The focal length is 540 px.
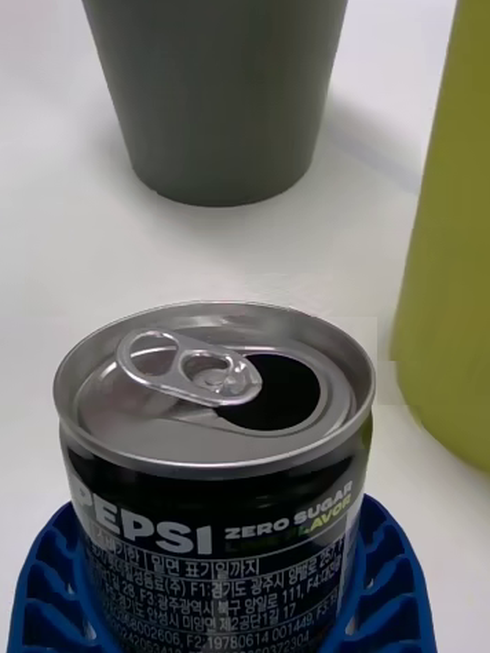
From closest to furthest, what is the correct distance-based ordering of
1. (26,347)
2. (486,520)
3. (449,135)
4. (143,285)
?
(449,135) → (486,520) → (26,347) → (143,285)

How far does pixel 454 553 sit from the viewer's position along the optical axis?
263 mm

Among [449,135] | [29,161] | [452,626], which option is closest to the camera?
[449,135]

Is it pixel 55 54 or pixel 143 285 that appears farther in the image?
pixel 55 54

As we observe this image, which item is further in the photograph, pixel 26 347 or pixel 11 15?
pixel 11 15

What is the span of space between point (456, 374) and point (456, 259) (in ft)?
0.204

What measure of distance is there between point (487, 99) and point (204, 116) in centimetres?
22.0

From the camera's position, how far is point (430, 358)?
0.271 meters

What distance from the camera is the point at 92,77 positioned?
0.542 meters

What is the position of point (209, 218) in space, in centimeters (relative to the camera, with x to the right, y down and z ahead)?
(-2.7, -8.2, 41.1)

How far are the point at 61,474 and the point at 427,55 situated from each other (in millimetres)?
529

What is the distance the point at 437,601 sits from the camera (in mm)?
249

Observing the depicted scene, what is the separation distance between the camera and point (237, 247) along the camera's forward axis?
392mm

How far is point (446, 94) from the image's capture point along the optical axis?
7.87 inches

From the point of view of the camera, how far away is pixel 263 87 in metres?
0.341

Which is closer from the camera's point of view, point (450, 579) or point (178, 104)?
point (450, 579)

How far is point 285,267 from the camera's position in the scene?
378mm

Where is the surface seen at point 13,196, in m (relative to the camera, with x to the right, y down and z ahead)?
(-0.188, -0.105, 0.426)

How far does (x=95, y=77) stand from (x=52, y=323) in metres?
0.321

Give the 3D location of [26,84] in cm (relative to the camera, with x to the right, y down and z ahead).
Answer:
(-22.3, -24.7, 53.6)

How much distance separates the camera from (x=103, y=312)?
13.88 inches

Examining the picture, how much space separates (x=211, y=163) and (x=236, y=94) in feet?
0.188

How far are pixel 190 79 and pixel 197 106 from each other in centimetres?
2.0
